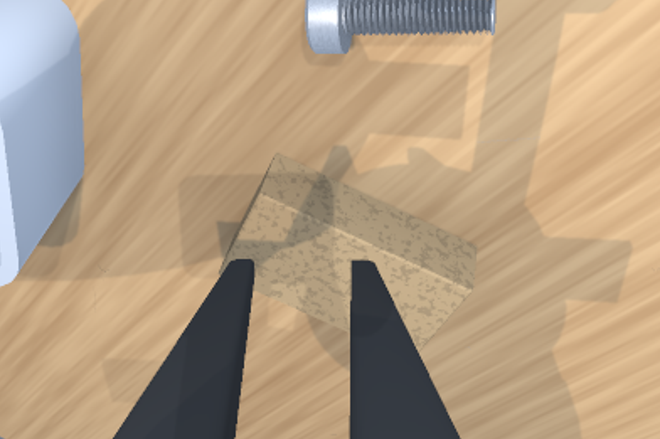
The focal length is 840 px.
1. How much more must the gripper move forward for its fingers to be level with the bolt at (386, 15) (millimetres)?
109 millimetres
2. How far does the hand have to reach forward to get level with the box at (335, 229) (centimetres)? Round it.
11 centimetres
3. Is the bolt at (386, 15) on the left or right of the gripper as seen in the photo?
right
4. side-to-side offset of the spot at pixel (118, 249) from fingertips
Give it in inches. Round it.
3 inches to the left
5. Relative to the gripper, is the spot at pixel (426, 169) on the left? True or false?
false
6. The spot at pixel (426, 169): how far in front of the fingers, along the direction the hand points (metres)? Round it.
0.13 metres
